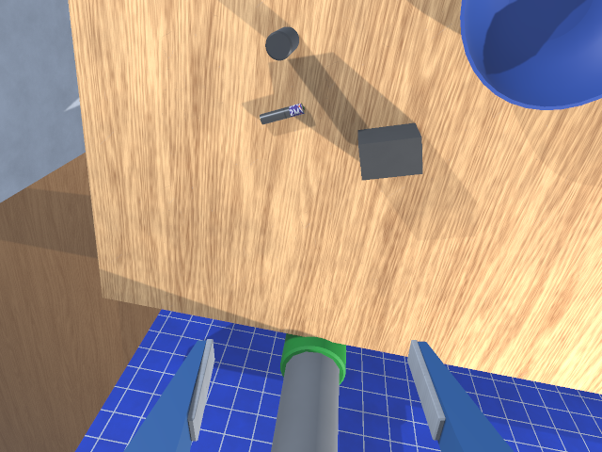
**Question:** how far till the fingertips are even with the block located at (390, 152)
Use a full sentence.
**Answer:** The axial distance from the jaws to the block located at (390, 152) is 243 mm.

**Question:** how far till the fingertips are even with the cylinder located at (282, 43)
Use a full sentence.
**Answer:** The axial distance from the jaws to the cylinder located at (282, 43) is 248 mm.

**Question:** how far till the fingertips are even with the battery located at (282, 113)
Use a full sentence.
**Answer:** The axial distance from the jaws to the battery located at (282, 113) is 292 mm.

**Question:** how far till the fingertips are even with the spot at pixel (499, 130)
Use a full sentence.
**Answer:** The axial distance from the jaws to the spot at pixel (499, 130) is 275 mm.

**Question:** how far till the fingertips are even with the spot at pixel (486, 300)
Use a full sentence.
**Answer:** The axial distance from the jaws to the spot at pixel (486, 300) is 273 mm.

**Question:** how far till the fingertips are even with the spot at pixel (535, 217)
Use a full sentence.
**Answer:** The axial distance from the jaws to the spot at pixel (535, 217) is 269 mm.

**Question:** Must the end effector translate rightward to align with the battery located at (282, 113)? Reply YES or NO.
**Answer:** NO

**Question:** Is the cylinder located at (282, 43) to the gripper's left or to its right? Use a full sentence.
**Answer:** The cylinder located at (282, 43) lies to the gripper's left.

